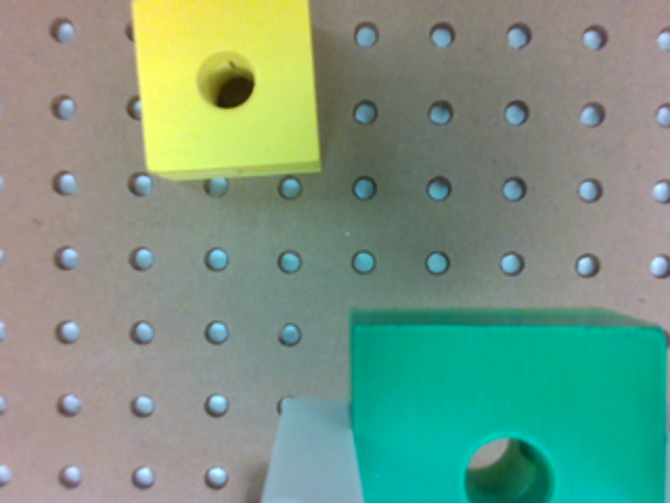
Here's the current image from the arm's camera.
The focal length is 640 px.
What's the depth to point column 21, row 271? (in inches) 8.7in.
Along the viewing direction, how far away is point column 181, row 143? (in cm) 18.6cm.
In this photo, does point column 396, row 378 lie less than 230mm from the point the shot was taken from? Yes.
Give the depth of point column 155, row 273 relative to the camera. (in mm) 220mm.
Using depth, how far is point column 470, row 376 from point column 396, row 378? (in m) 0.014m.
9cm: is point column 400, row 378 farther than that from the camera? Yes.
